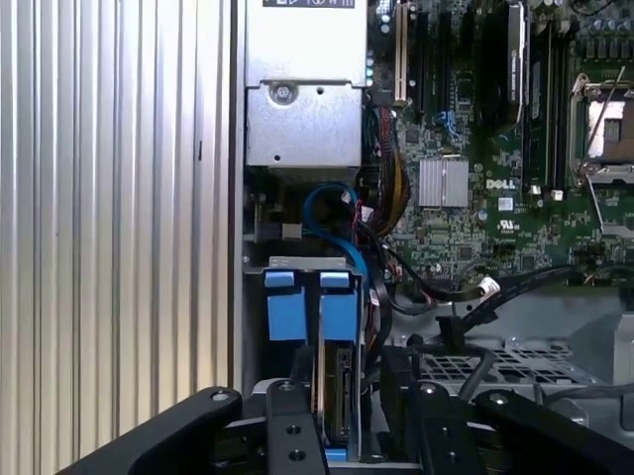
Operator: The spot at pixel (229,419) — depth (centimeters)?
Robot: 10.3 centimeters
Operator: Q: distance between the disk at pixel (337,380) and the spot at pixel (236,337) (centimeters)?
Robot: 6.6 centimeters
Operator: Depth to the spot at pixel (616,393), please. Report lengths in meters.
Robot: 0.246 meters
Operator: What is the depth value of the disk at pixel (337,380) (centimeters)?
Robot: 23.3 centimeters
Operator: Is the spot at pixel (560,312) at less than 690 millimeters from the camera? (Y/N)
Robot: Y
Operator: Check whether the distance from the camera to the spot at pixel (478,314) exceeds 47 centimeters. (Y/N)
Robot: N
